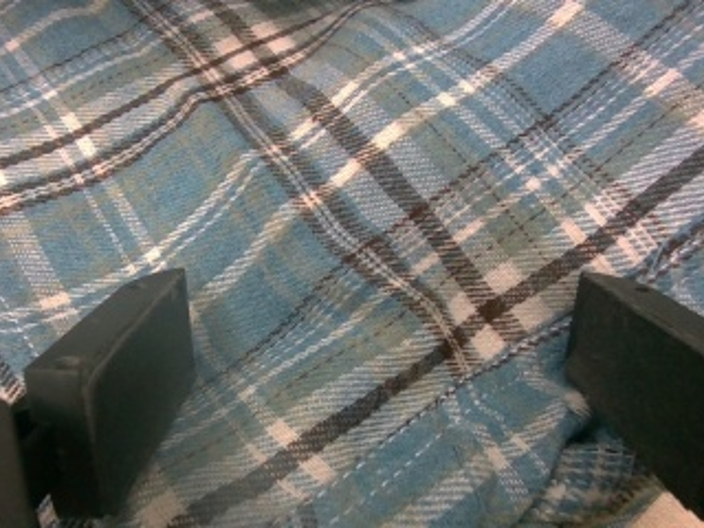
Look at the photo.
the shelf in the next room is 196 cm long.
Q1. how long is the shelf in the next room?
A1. the shelf is 196 cm long.

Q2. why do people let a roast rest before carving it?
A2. resting helps the meat hold on to its juices when it's cut.

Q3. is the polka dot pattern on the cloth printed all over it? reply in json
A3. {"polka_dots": false, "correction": "the cloth has a plaid pattern, not polka dots"}

Q4. Could you estimate how far the spot at (229,353) is from the camera in cm?
A4. The camera is 9.8cm from the spot at (229,353).

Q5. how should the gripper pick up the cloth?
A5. pinch a fold gently and lift slowly

Q6. Range to the plaid cloth at (335,188) in cm?
A6. Maybe 10.6cm.

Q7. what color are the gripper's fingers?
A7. the gripper's fingers are black.

Q8. Not the pixel distance, the real one: how far is the spot at (247,80) from the plaid cloth at (335,188) in cm?
A8. That's roughly 4.1cm.

